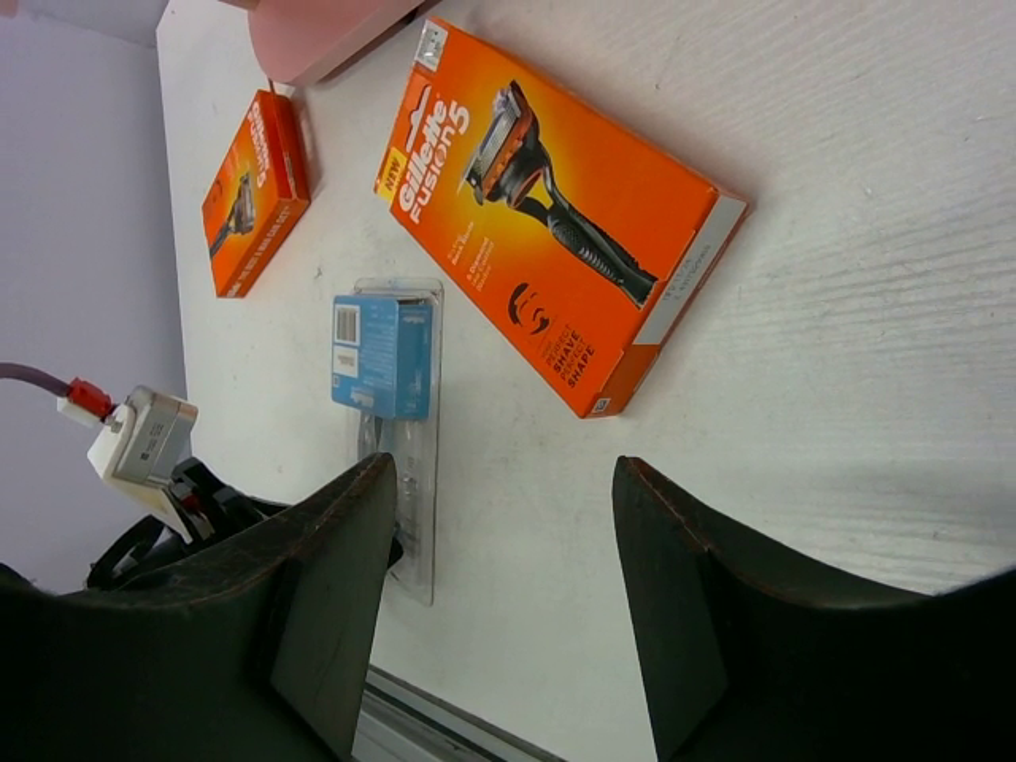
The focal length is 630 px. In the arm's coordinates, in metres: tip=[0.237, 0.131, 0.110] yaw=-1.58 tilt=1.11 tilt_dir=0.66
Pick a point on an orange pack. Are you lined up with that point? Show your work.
Orange pack: at (583, 238)
Spot straight below the gripper: (742, 416)
Offset right in the picture: about -0.054 m
Offset up in the picture: about 0.065 m
Picture right, in the arm's axes = (cos(yaw), sin(yaw)) = (cos(-1.58), sin(-1.58)) = (-0.009, -1.000)
Picture up, in the arm's axes = (-sin(yaw), cos(yaw)) = (1.000, -0.009)
Move = offset right * picture right + offset up * picture up = -0.054 * (-0.009, -1.000) + 0.065 * (1.000, -0.009) = (0.065, 0.053) m
New position = tip + move = (0.237, 0.131) + (0.065, 0.053) = (0.302, 0.184) m
Distance to move = sqrt(0.065^2 + 0.053^2) = 0.084 m
Lined up (within 0.02 m)? 0.084 >= 0.02, so no
